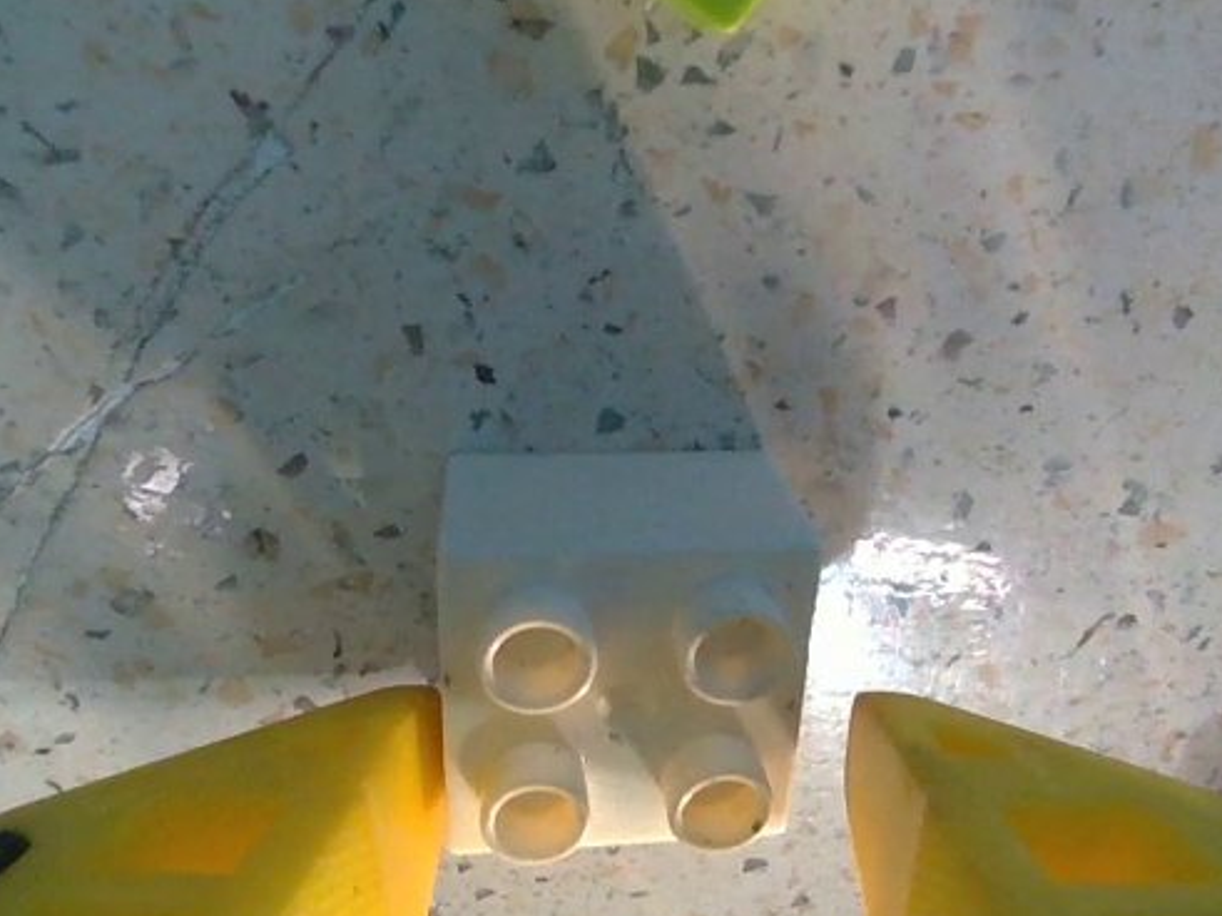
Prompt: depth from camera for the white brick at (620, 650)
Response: 80 millimetres

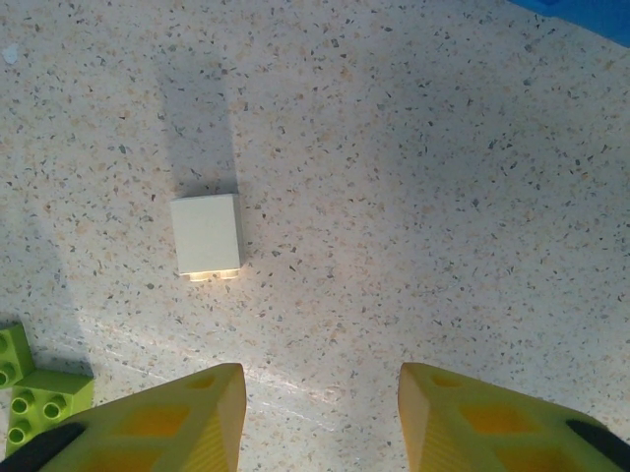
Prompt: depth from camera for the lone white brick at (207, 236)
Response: 191 millimetres

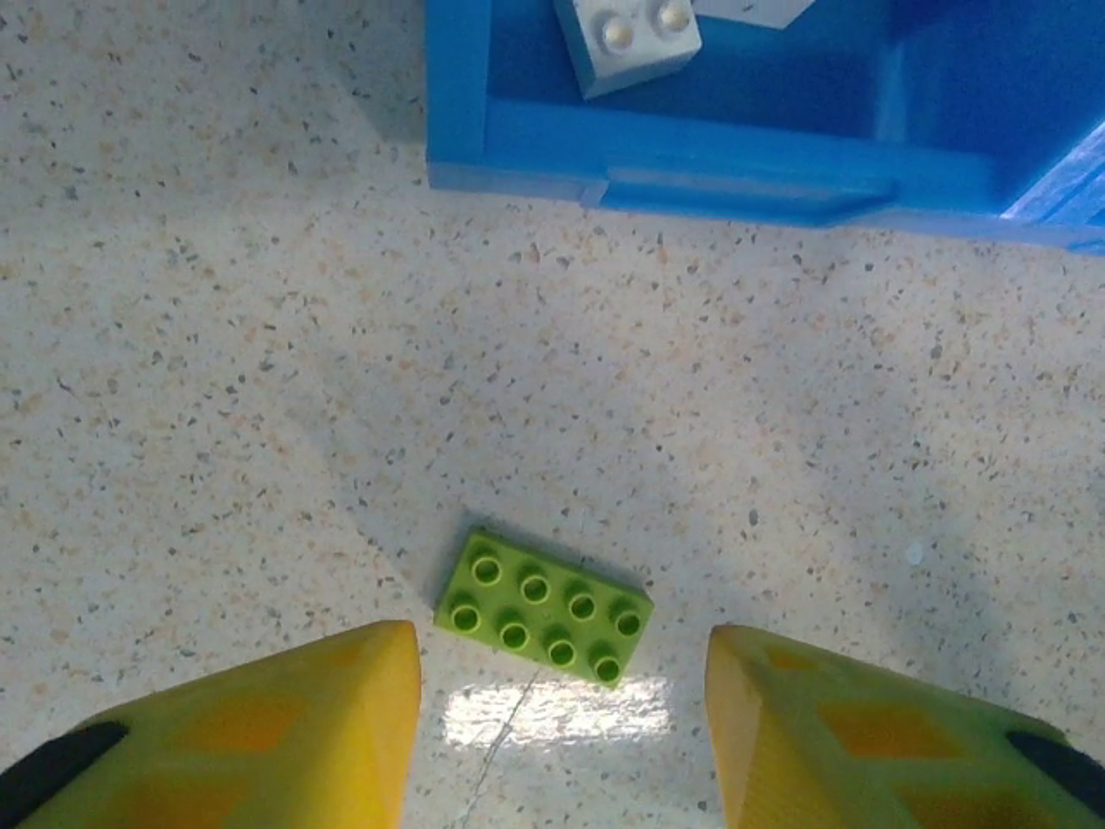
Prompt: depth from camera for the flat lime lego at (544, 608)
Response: 208 millimetres

